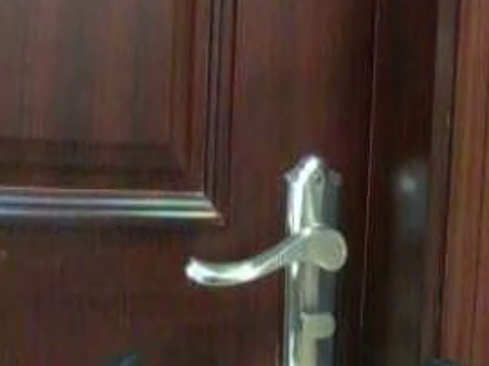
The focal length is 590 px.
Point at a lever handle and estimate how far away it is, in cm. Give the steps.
Location: (322, 247)
Edge pixels: (187, 267), (344, 245)
Size in the image = sqrt((344 - 187)^2 + (267 - 245)^2) = 159 px
Actual size: about 11.0 cm
Depth = focal length * actual size / size in the image = 590 * 11.0 / 159 = 40.8 cm
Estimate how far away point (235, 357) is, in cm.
44.4
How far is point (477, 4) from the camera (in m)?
0.36
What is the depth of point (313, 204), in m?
0.44
